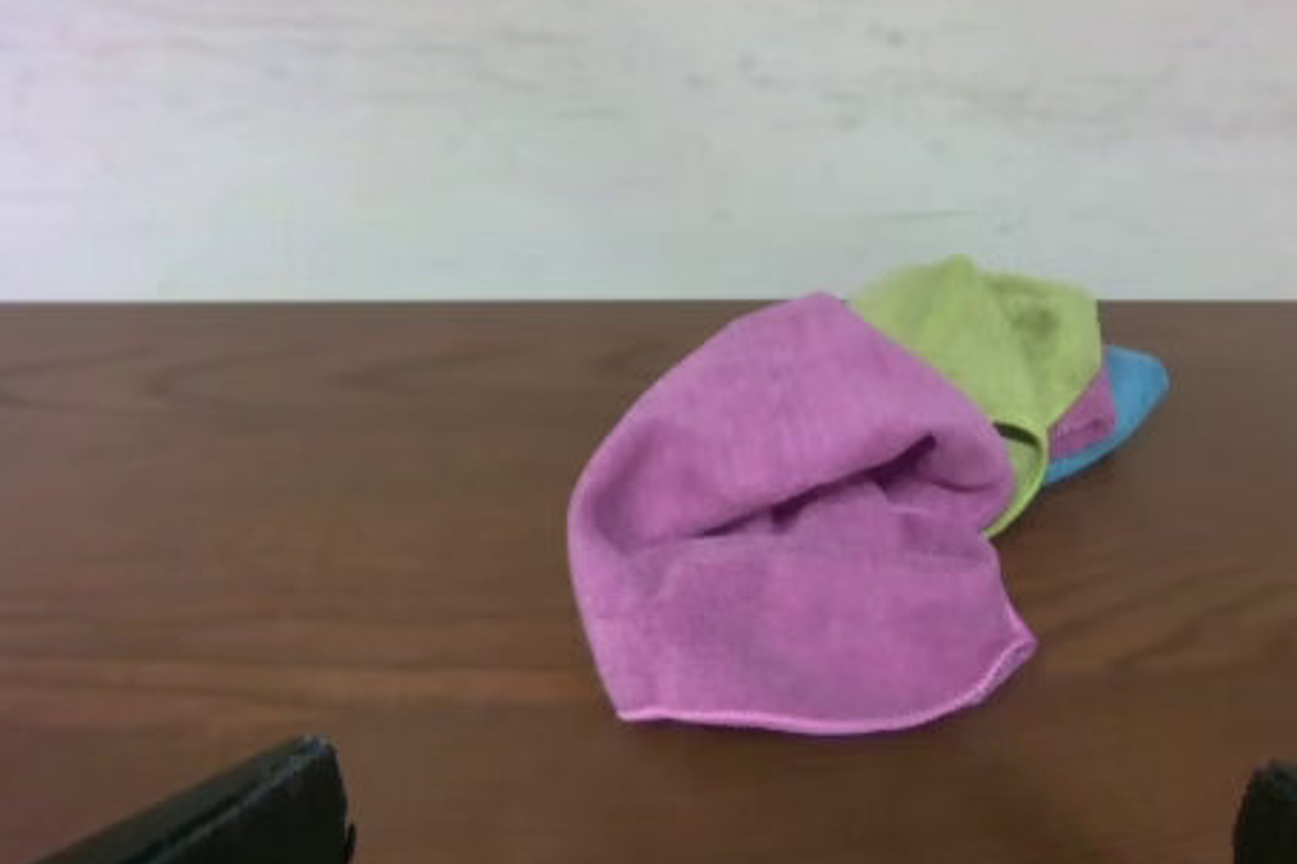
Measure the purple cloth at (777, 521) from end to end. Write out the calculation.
Physical size ≈ 17.6 cm
Edges: (572, 549), (1010, 491)
Size in pixels = √((1010 − 572)² + (549 − 491)²) = 442 px
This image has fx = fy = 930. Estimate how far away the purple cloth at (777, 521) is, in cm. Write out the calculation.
Depth = focal length × physical size ÷ size in pixels = 930 × 17.6 ÷ 442 = 37.0 cm
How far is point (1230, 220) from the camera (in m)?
0.657
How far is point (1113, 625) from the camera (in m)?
0.372
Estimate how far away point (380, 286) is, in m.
0.608
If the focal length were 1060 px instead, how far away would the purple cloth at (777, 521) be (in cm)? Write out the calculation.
Depth = focal length × physical size ÷ size in pixels = 1060 × 17.6 ÷ 442 = 42.2 cm
